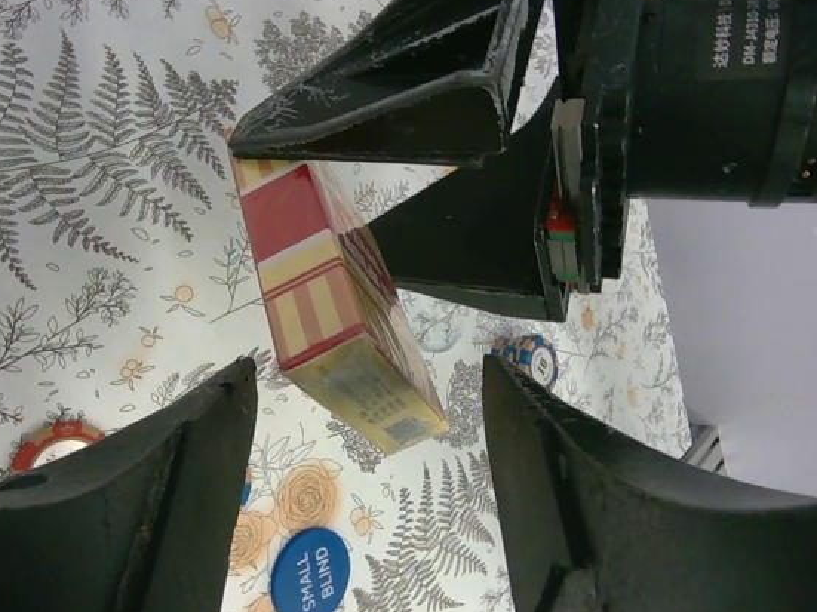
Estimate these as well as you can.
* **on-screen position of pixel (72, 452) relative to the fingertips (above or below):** Below.
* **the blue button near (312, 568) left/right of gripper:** Left.
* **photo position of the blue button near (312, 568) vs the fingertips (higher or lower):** Lower.
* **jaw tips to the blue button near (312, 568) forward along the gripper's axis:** 8 millimeters.
